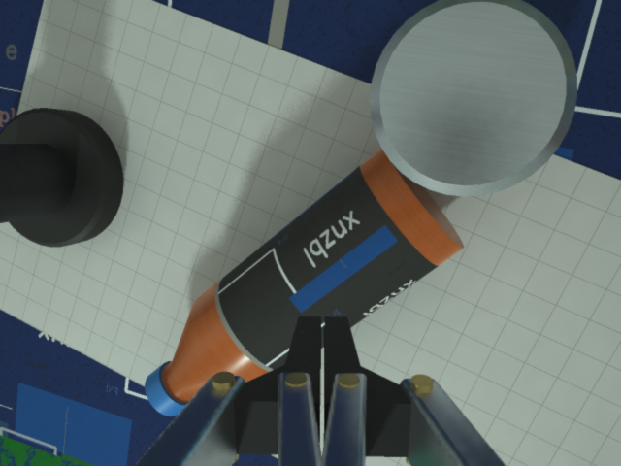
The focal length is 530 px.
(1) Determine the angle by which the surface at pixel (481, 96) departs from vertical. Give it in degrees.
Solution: 90
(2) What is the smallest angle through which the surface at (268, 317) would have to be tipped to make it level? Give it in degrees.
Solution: 1
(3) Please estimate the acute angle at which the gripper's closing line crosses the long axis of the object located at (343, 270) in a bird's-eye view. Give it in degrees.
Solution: 40
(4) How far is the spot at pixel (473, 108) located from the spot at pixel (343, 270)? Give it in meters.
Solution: 0.105
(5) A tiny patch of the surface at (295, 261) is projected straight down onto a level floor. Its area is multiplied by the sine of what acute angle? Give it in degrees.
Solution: 65
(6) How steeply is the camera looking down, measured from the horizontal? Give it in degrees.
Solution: 73
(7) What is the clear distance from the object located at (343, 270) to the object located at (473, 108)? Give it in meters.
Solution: 0.006
